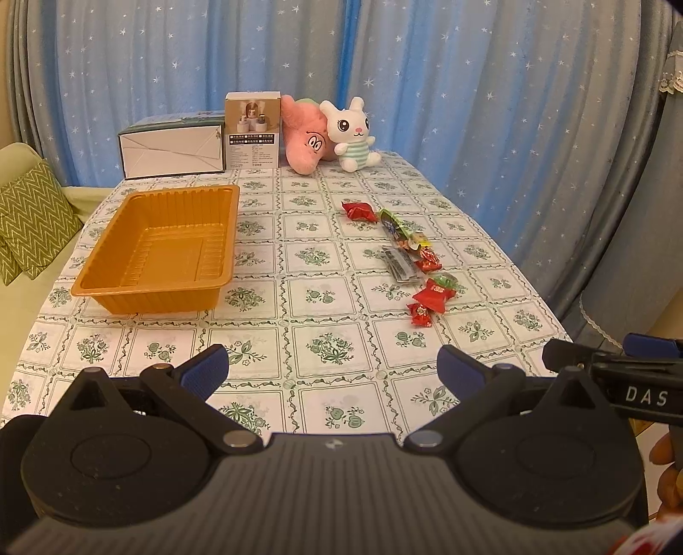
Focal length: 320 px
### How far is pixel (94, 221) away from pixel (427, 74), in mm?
998 millimeters

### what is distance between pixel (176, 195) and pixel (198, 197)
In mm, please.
43 millimeters

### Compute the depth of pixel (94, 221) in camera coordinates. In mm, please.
509 millimeters

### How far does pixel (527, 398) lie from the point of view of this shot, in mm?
77 millimeters

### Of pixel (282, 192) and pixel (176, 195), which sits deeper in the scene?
pixel (282, 192)

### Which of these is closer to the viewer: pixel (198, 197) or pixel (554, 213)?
pixel (198, 197)

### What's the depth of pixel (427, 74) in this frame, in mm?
843 millimeters

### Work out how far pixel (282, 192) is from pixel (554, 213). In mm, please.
1071 millimeters

